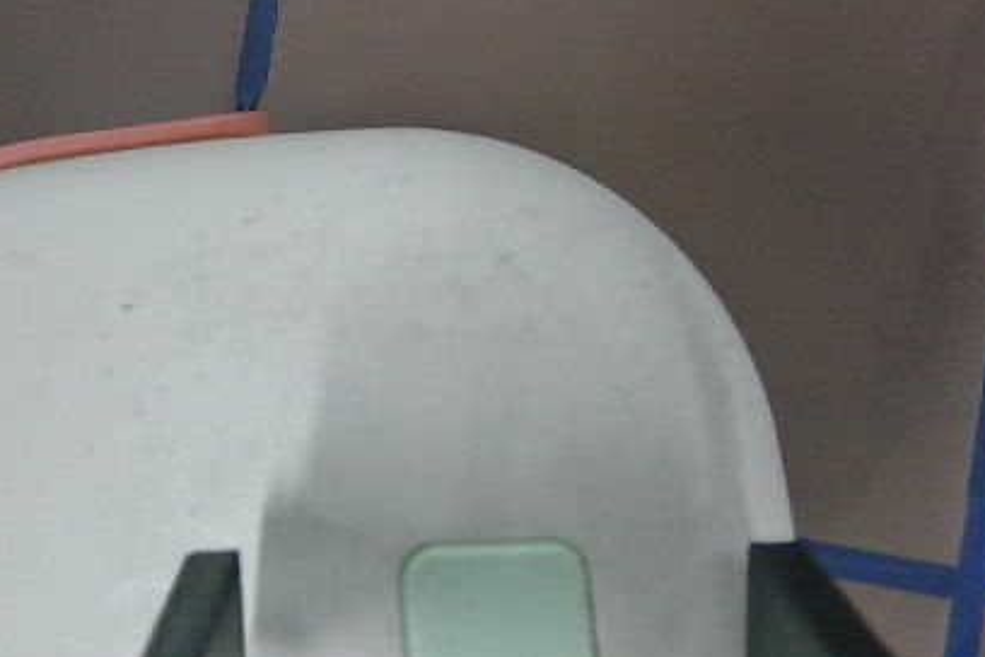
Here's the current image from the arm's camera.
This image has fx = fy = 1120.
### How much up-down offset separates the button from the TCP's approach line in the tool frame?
11 mm down.

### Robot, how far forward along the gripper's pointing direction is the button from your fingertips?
8 mm.

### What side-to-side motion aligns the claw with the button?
2 mm to the right.

